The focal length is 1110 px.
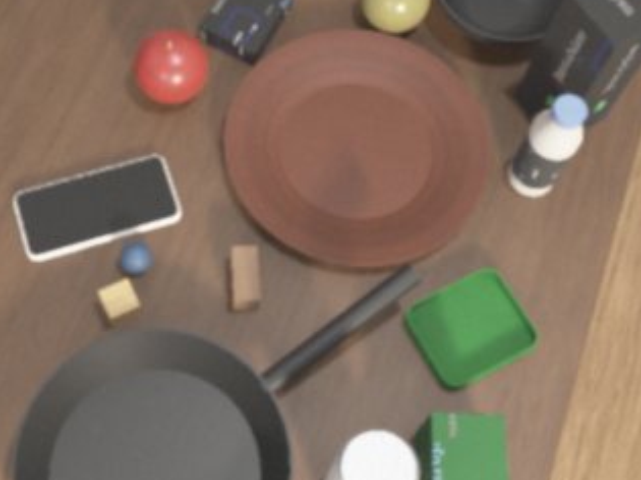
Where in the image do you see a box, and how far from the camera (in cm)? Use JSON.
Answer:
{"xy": [595, 43], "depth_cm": 101.0}

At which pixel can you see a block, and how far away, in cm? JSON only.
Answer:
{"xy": [121, 304], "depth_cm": 102.2}

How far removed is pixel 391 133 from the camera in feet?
3.764

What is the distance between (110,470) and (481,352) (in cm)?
35.8

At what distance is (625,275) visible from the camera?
214.5 cm

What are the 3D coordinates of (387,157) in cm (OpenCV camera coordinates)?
(6.8, -8.4, 113.6)

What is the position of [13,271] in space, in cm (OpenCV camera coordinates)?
(-29.3, 3.0, 105.4)

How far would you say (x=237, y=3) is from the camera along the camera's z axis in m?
1.163

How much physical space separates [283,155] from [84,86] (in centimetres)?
22.1

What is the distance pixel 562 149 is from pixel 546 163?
0.029 m

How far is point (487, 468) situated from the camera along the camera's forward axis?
0.950 m

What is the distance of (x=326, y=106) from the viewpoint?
1.152 m

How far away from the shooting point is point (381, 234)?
109.5cm

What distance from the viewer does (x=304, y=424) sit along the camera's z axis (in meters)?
1.026

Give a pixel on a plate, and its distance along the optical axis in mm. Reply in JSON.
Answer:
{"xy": [357, 147], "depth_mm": 1137}

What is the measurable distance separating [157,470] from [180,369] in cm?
9.3

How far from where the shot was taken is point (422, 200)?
3.669 ft
